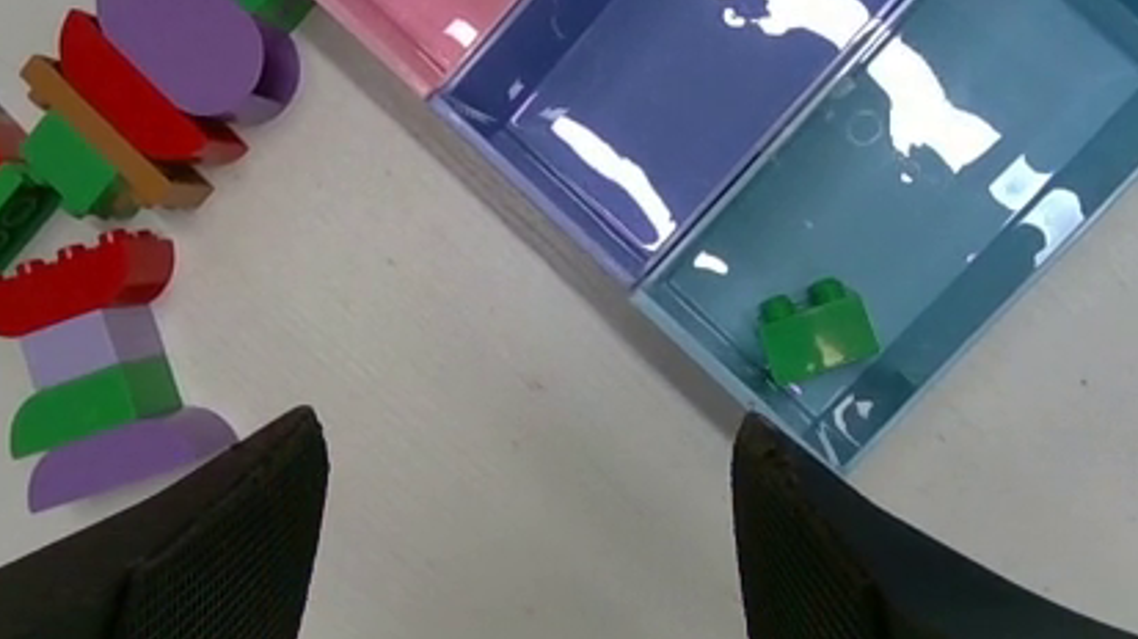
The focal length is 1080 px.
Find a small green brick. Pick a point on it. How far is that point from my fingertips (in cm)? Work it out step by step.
Where the fingertips would meet: pixel (525, 433), depth ≈ 14.9 cm
Small green brick: pixel (133, 392), depth ≈ 35.7 cm
Forward = object depth − fingertip depth = 35.7 − 14.9 = 20.8 cm
Right of the fingertips ≈ -13.9 cm
Down from the fingertips ≈ 1.0 cm
Total distance = √(forward² + right² + down²) = √(20.8² + (-13.9)² + 1.0²) = 25.0 cm
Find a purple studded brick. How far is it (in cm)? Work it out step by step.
Position in the image: (139, 450)
Opposite edges: (28, 484), (227, 426)
Span in the image = √((227 − 28)² + (484 − 426)²) = 207 px
Real span ≈ 6.6 cm
Depth = focal length × real span / span in the image = 1080 × 6.6 / 207 = 34.4 cm
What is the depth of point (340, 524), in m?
0.379
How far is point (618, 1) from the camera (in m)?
0.351
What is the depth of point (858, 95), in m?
0.343
